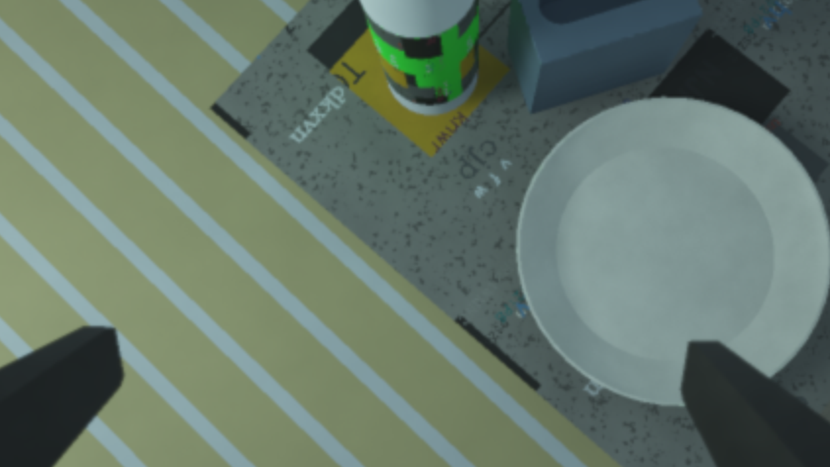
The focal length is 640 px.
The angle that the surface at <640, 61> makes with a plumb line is 0°.
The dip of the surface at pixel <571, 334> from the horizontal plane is 34°.
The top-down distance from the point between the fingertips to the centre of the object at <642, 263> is 0.138 m.
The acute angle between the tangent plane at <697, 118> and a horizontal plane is 37°.
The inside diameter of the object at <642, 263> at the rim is 0.172 m.
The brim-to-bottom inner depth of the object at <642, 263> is 0.016 m.
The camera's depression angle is 78°.
